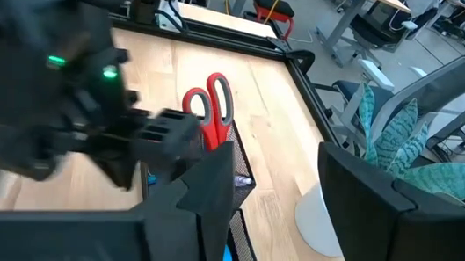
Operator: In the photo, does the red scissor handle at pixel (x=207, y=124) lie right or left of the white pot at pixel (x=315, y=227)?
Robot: Left.
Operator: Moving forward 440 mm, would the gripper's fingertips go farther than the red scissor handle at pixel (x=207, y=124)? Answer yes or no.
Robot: Yes.
